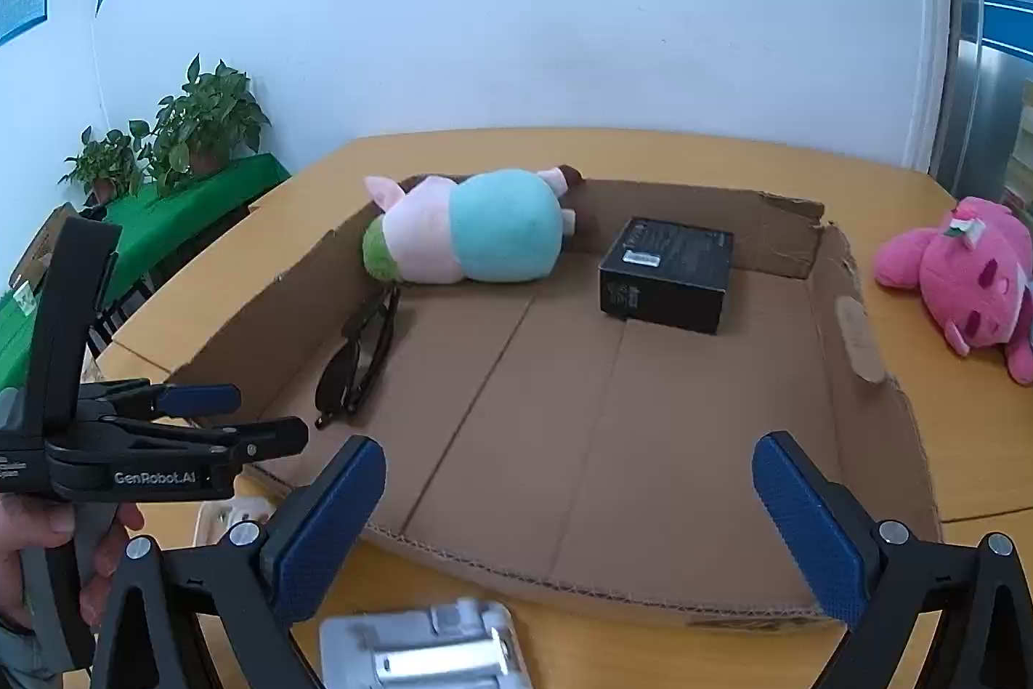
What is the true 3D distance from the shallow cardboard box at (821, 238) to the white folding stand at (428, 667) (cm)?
Approximately 43.6 cm.
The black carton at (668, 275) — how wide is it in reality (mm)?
Roughly 99 mm.
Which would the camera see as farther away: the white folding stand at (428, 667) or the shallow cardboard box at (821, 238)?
The farther one is the shallow cardboard box.
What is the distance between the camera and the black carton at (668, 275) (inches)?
It's roughly 12.9 in from the lens.
